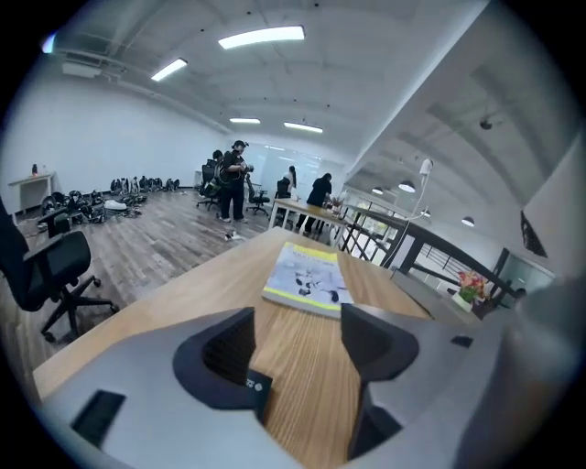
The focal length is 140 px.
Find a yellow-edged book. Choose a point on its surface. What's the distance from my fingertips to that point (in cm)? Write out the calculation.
Where the fingertips would meet: at (304, 300), depth ≈ 11.0 cm
Yellow-edged book: at (308, 276), depth ≈ 33.0 cm
Ahead = object depth - fingertip depth = 33.0 - 11.0 = 22.0 cm
Right of the fingertips ≈ 2.3 cm
Down from the fingertips ≈ 4.4 cm
Distance = √(ahead² + right² + down²) = √(22.0² + 2.3² + 4.4²) = 22.6 cm
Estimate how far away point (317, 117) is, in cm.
374.7
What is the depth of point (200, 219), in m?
2.289
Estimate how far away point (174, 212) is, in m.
2.210
